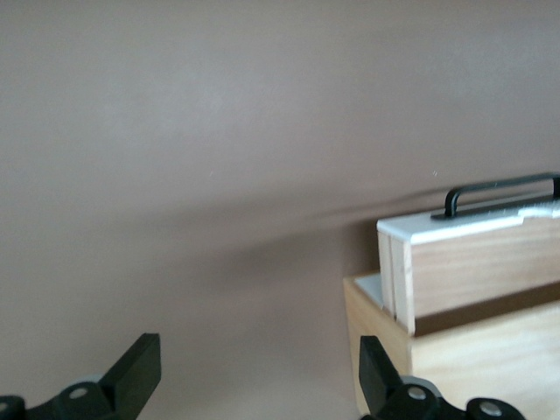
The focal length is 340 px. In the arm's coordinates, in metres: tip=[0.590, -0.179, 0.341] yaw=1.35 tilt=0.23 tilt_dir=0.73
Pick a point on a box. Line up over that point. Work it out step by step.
Box: pixel (463, 368)
Spot straight below the gripper: (230, 206)
Gap right in the image ≈ 0.246 m
Gap up in the image ≈ -0.166 m
Image right, in the arm's axes = (cos(yaw), sin(yaw)) = (cos(1.35), sin(1.35)) = (0.219, 0.976)
Image up, in the arm's axes = (-sin(yaw), cos(yaw)) = (-0.976, 0.219)
Move = gap right × image right + gap up × image up = 0.246 × (0.219, 0.976) + (-0.166) × (-0.976, 0.219) = (0.216, 0.204) m
New position = tip + move = (0.590, -0.179) + (0.216, 0.204) = (0.806, 0.025) m
Distance to move = √(0.216² + 0.204²) = 0.297 m
Lined up to begin with (within 0.02 m)? 0.297 ≥ 0.02, so no
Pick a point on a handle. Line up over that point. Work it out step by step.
Handle: pixel (499, 184)
Spot straight below the gripper: (230, 206)
Gap right in the image ≈ 0.325 m
Gap up in the image ≈ 0.035 m
Image right, in the arm's axes = (cos(yaw), sin(yaw)) = (cos(1.35), sin(1.35)) = (0.219, 0.976)
Image up, in the arm's axes = (-sin(yaw), cos(yaw)) = (-0.976, 0.219)
Move = gap right × image right + gap up × image up = 0.325 × (0.219, 0.976) + 0.035 × (-0.976, 0.219) = (0.037, 0.325) m
New position = tip + move = (0.590, -0.179) + (0.037, 0.325) = (0.627, 0.146) m
Distance to move = √(0.037² + 0.325²) = 0.327 m
Lined up to begin with (within 0.02 m)? 0.327 ≥ 0.02, so no
